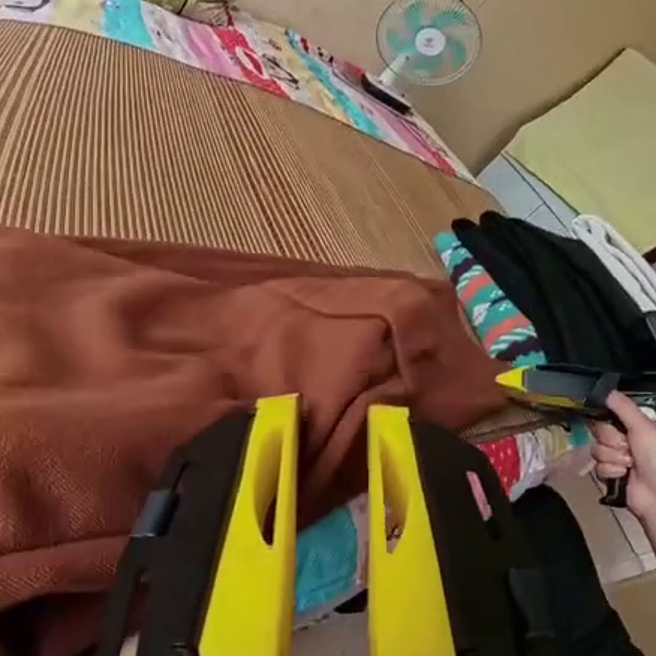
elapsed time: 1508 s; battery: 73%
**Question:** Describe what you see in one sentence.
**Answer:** A gripper's two jaws point at a rumpled piece of cloth on a striped mat with a colourful patterned border, with folded fabrics, a hand holding another gripper and a fan also in view.

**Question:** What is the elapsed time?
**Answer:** The elapsed time is 1508 s.

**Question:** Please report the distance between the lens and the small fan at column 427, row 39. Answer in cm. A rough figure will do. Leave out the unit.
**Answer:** 149

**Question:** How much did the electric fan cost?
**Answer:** I can't tell the fan's price from this photo.

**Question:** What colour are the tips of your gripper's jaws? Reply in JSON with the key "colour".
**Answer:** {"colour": "yellow"}

